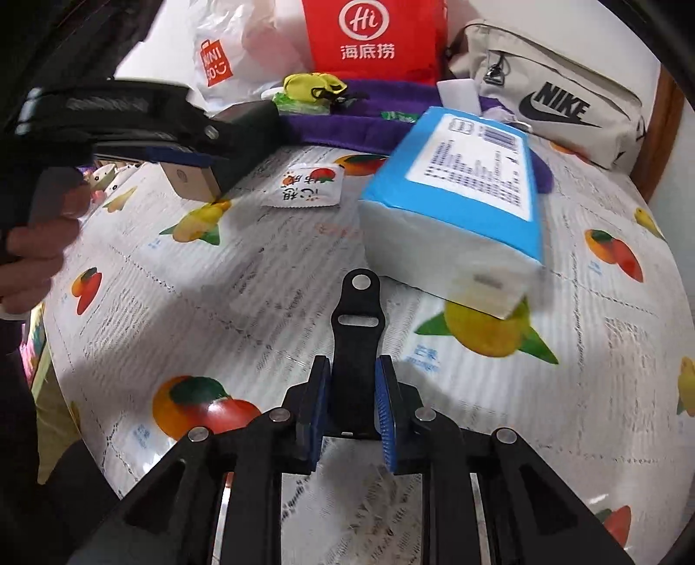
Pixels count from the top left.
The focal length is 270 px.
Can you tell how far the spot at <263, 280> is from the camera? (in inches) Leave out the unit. 6.5
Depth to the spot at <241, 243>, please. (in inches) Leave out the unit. 7.3
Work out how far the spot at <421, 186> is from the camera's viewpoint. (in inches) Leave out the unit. 4.5
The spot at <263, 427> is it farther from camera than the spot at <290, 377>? no
